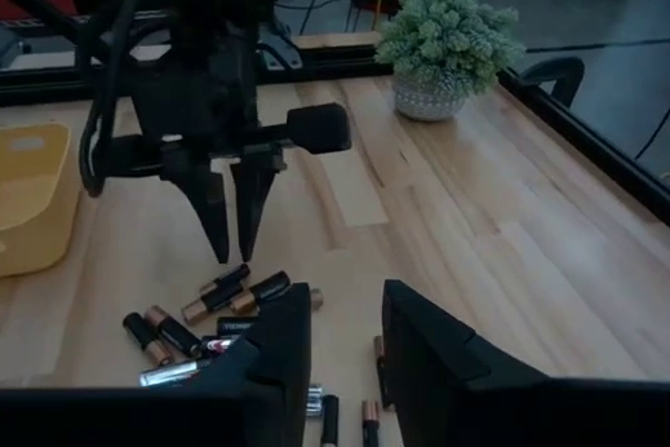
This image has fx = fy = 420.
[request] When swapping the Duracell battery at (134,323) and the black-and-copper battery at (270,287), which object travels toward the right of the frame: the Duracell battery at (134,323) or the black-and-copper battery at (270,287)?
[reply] The Duracell battery
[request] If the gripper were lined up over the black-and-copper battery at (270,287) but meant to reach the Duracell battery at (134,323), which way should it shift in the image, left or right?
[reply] Left
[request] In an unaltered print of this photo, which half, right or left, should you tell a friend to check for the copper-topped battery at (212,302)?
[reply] Left
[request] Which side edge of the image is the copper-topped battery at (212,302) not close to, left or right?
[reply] Right
